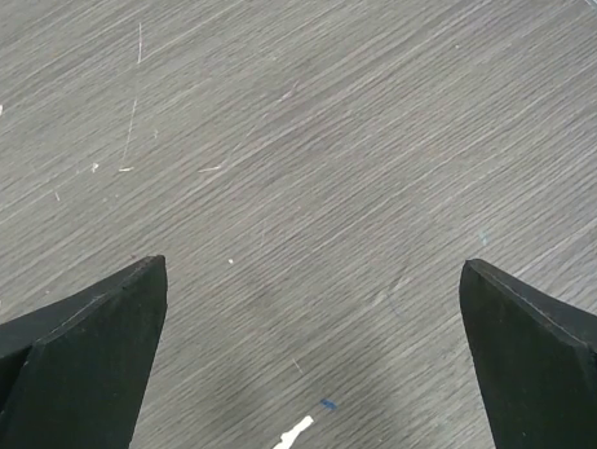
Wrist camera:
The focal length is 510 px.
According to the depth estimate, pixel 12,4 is 32.1 centimetres from the camera.
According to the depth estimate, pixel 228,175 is 27.9 centimetres from the camera.
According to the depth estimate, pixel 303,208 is 27.0 centimetres from the camera.
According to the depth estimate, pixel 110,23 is 31.1 centimetres from the camera.
